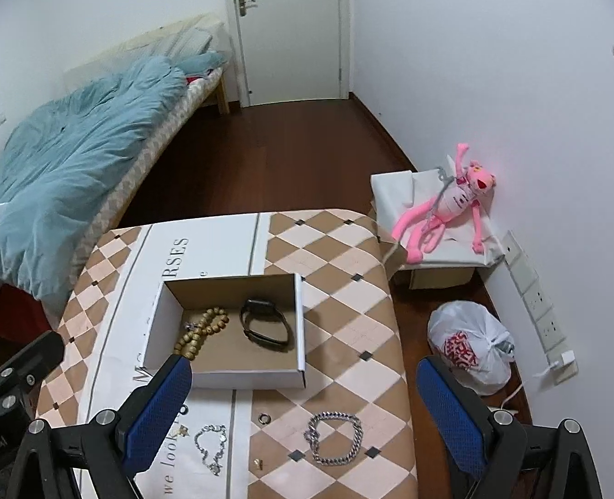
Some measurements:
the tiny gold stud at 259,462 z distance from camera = 24 cm
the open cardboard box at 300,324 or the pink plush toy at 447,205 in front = The open cardboard box
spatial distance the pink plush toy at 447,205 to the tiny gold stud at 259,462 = 82 cm
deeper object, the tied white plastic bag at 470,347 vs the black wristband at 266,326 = The tied white plastic bag
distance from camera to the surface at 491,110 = 63 cm
